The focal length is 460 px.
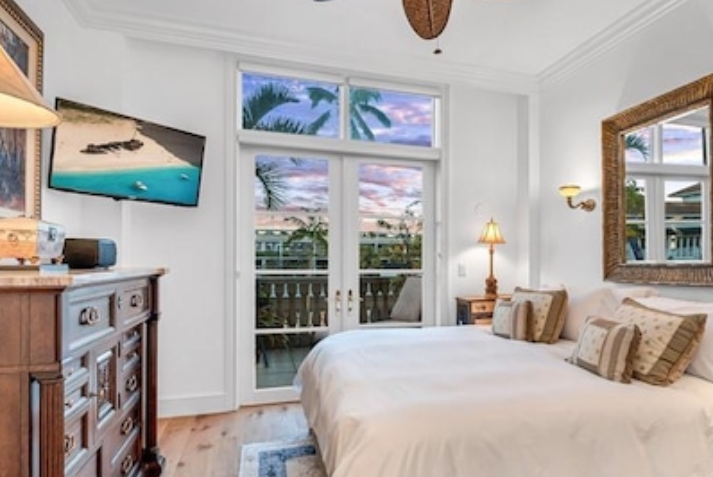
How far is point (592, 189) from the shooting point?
3.52 m

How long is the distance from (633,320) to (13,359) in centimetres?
236

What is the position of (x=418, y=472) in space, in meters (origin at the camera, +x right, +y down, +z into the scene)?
(0.20, 0.72, 1.38)

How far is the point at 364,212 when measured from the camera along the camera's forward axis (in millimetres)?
4328

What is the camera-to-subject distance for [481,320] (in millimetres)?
3979

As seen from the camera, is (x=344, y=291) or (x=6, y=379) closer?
(x=6, y=379)

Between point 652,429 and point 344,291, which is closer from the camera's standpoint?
point 652,429

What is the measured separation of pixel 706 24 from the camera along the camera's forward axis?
2588mm

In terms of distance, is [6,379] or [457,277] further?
[457,277]

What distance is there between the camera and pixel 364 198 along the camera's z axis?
14.2ft

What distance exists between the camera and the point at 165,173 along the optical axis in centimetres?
355

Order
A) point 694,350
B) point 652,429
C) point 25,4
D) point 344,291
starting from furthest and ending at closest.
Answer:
point 344,291
point 25,4
point 694,350
point 652,429

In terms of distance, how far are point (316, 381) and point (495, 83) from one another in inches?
128

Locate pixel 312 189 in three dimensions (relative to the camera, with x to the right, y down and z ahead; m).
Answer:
(-0.35, -0.42, 4.23)

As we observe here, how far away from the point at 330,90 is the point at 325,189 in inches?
34.6

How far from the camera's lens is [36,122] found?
1717 millimetres

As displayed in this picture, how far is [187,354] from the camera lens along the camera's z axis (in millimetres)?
3806

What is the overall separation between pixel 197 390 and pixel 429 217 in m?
2.49

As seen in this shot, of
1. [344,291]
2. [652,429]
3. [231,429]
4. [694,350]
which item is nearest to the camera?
[652,429]

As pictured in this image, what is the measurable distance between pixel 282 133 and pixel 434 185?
4.82ft

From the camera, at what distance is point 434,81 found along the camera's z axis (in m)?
4.24

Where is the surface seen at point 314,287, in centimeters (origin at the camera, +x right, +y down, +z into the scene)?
(-34, 45, 424)

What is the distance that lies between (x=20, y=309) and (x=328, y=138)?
3.13 m
